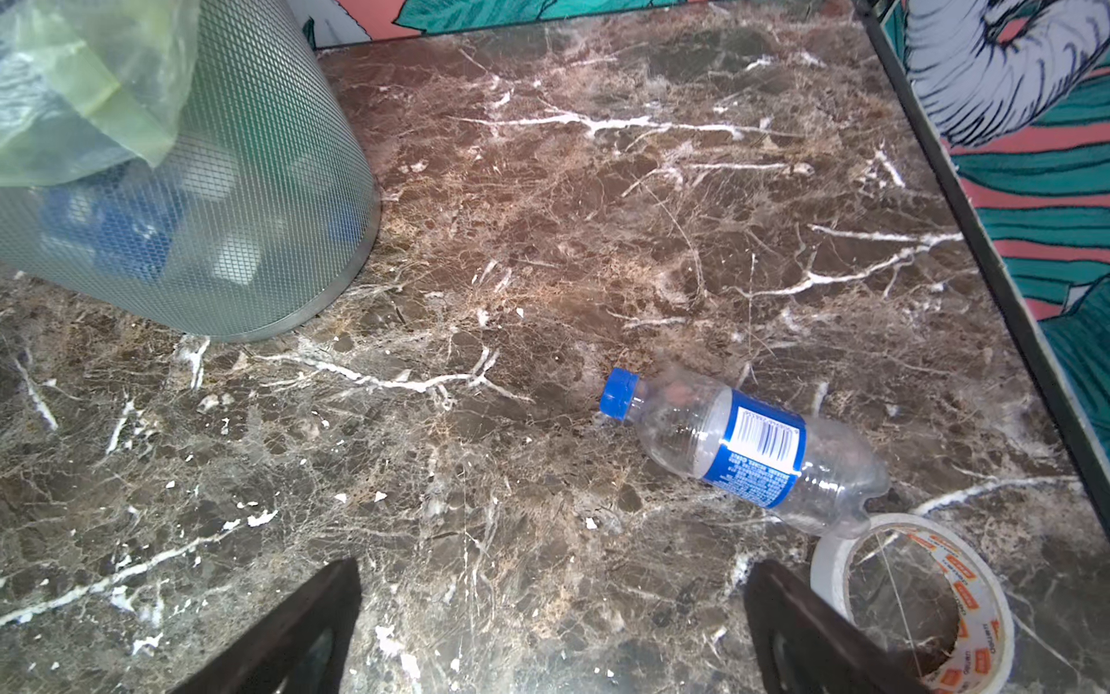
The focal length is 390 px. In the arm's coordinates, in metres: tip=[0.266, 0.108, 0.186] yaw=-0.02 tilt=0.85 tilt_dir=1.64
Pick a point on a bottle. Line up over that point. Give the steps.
Bottle: pixel (788, 461)
Where the gripper would land: (572, 546)
Offset right in the image ≈ 0.119 m
Offset up in the image ≈ 0.041 m
Image right, in the arm's axes = (cos(yaw), sin(yaw)) = (cos(-0.02), sin(-0.02)) = (1.000, -0.020)
Image up, in the arm's axes = (-sin(yaw), cos(yaw)) = (0.020, 1.000)
Move = offset right · image right + offset up · image up = 0.119 · (1.000, -0.020) + 0.041 · (0.020, 1.000) = (0.120, 0.039) m
Target = tip + move = (0.266, 0.108) + (0.120, 0.039) = (0.386, 0.147) m
Length of the move = √(0.120² + 0.039²) = 0.126 m
Lined up already (within 0.02 m)? 0.126 ≥ 0.02, so no
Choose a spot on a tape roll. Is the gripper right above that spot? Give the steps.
Tape roll: pixel (977, 668)
Where the gripper would land: (572, 546)
Offset right in the image ≈ 0.216 m
Offset up in the image ≈ -0.056 m
Image right, in the arm's axes = (cos(yaw), sin(yaw)) = (cos(-0.02), sin(-0.02)) = (1.000, -0.020)
Image up, in the arm's axes = (-sin(yaw), cos(yaw)) = (0.020, 1.000)
Move = offset right · image right + offset up · image up = 0.216 · (1.000, -0.020) + (-0.056) · (0.020, 1.000) = (0.215, -0.060) m
Target = tip + move = (0.266, 0.108) + (0.215, -0.060) = (0.481, 0.048) m
Length of the move = √(0.215² + (-0.060)²) = 0.223 m
Lined up (within 0.02 m)? 0.223 ≥ 0.02, so no
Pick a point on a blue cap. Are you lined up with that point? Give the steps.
Blue cap: pixel (622, 381)
Where the gripper would land: (572, 546)
Offset right in the image ≈ 0.035 m
Offset up in the image ≈ 0.090 m
Image right, in the arm's axes = (cos(yaw), sin(yaw)) = (cos(-0.02), sin(-0.02)) = (1.000, -0.020)
Image up, in the arm's axes = (-sin(yaw), cos(yaw)) = (0.020, 1.000)
Move = offset right · image right + offset up · image up = 0.035 · (1.000, -0.020) + 0.090 · (0.020, 1.000) = (0.037, 0.089) m
Target = tip + move = (0.266, 0.108) + (0.037, 0.089) = (0.303, 0.197) m
Length of the move = √(0.037² + 0.089²) = 0.096 m
Lined up (within 0.02 m)? 0.096 ≥ 0.02, so no
